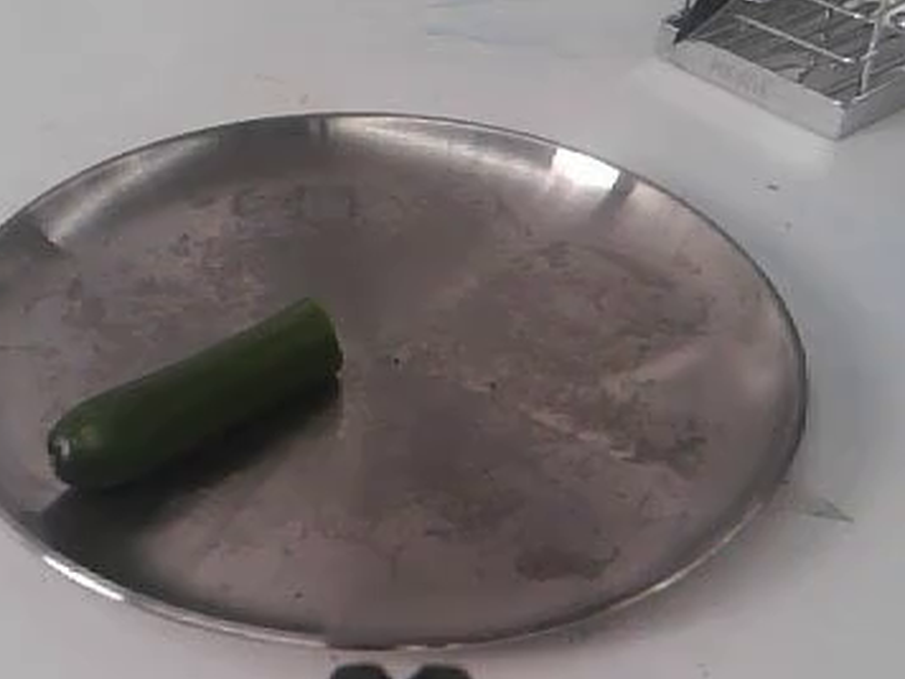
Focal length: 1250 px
(1) I need the width of the vegetable.
Solution: Somewhere near 1.0 in.
(2) From where this photo was taken, how far away is the plate?
Solution: Looks like 15.1 in.
(3) So how far is the plate @ (591,380) from the vegetable @ (199,390)?
Solution: Estimated: 4.8 in.
